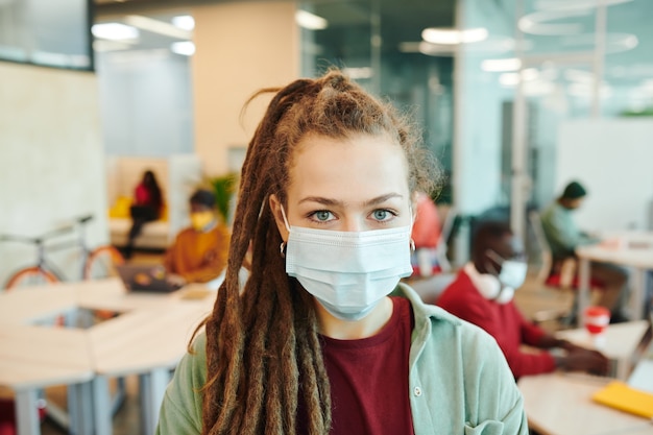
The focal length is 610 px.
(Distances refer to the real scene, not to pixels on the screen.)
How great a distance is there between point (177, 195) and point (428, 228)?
4.07 m

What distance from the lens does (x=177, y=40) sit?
10859 millimetres

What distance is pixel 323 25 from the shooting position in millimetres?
8109

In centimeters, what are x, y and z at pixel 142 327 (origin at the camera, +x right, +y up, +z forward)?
(-92, -55, 304)

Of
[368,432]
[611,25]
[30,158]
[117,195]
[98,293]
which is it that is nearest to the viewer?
[368,432]

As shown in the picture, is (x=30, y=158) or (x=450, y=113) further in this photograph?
(x=450, y=113)

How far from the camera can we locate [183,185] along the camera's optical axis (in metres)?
8.23

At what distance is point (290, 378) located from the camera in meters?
1.18

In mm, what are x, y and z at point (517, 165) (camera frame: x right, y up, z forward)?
(2337, 637, 7461)

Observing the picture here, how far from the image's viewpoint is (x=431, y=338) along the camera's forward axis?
124cm

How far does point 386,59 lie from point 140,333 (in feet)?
19.2

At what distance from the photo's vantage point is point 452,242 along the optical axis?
25.2ft

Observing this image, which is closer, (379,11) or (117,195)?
(379,11)

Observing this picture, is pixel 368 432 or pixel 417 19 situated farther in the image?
pixel 417 19

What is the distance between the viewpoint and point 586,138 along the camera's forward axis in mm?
6617

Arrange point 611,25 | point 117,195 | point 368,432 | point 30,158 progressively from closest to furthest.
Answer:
1. point 368,432
2. point 30,158
3. point 611,25
4. point 117,195

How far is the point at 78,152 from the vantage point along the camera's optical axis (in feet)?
18.5

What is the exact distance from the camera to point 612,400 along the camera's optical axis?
218 cm

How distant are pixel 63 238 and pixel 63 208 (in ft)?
0.89

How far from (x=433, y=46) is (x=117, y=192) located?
5.45 m

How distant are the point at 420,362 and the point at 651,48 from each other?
264 inches

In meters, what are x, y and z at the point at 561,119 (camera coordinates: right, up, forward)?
(2.80, 1.17, 7.28)

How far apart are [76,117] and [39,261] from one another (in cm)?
138
